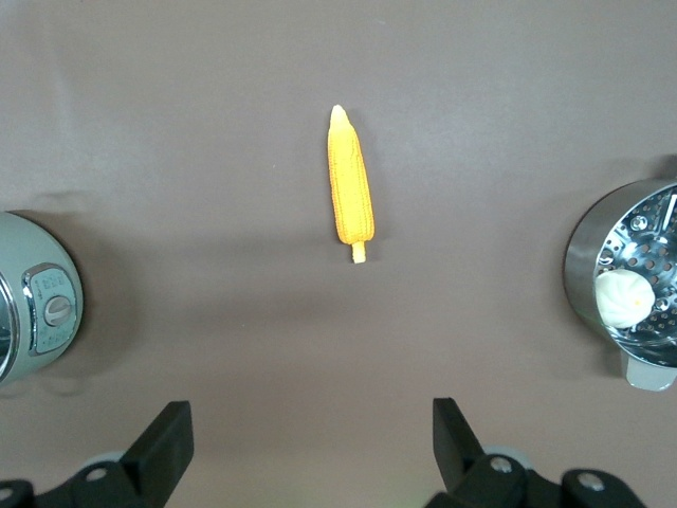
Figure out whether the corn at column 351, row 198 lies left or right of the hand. Right, judging by the image.
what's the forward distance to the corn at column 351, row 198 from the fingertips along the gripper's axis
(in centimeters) 37.7 centimeters along the approach axis.
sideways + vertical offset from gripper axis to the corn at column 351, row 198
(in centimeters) Move 2.8 centimeters to the right and 9.0 centimeters up.
